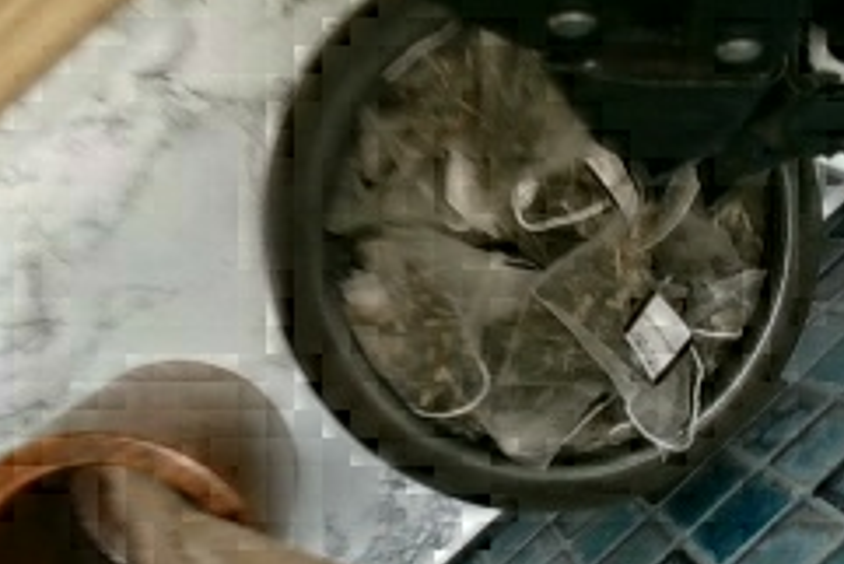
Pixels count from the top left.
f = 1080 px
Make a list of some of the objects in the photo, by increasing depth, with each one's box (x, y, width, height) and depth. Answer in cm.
1. tea bag: [536, 168, 168, 284]; 28.6 cm
2. tea bag: [343, 238, 147, 179]; 29.0 cm
3. tea bag: [466, 32, 126, 161]; 29.0 cm
4. tea bag: [473, 301, 136, 165]; 29.5 cm
5. tea bag: [655, 189, 112, 154]; 30.3 cm

